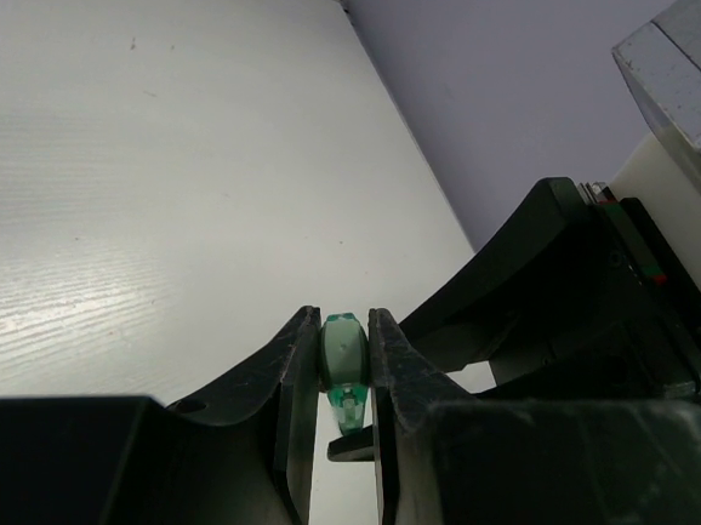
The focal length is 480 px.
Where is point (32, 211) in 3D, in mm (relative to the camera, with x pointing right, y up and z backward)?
(-199, 32, -300)

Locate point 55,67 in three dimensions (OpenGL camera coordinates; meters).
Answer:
(-0.220, 0.145, -0.357)

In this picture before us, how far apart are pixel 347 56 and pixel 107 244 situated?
531 millimetres

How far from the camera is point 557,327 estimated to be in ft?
0.522

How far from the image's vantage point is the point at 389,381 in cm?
8.6

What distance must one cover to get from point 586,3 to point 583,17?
19mm

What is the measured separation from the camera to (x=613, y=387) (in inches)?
4.69

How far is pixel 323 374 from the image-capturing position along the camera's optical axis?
3.98 inches

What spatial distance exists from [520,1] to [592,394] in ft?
2.441

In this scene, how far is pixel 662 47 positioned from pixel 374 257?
0.455 m

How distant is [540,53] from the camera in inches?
27.59

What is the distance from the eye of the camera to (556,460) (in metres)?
0.031

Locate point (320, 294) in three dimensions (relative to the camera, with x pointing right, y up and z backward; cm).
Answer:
(-2.8, -3.0, -45.5)

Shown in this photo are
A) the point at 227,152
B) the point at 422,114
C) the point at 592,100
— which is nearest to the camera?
the point at 227,152

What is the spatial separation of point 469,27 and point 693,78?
75.9 cm

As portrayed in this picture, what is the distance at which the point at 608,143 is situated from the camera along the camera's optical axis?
26.46 inches

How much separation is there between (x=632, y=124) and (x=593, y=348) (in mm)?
657

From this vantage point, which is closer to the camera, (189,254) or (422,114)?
(189,254)

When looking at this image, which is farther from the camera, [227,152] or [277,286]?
[227,152]

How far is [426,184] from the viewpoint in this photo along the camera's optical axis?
0.730 metres

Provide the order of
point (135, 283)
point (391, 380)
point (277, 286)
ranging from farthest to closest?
point (277, 286)
point (135, 283)
point (391, 380)

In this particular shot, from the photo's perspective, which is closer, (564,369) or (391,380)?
(391,380)

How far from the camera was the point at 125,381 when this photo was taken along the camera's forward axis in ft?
0.970
